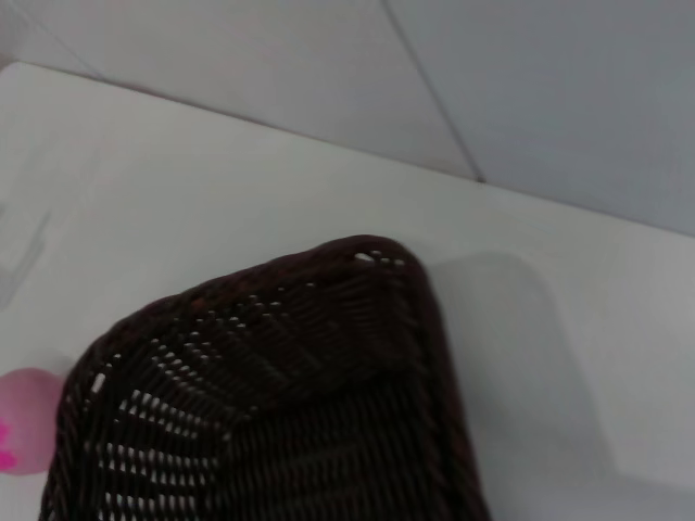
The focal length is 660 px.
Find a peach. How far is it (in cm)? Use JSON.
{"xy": [24, 417], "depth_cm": 41.4}
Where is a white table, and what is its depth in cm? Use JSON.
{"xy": [218, 207], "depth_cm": 49.7}
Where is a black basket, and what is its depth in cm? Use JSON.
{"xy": [273, 403], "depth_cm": 40.1}
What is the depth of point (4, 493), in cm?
45.3
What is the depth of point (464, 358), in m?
0.366
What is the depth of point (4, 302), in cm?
55.7
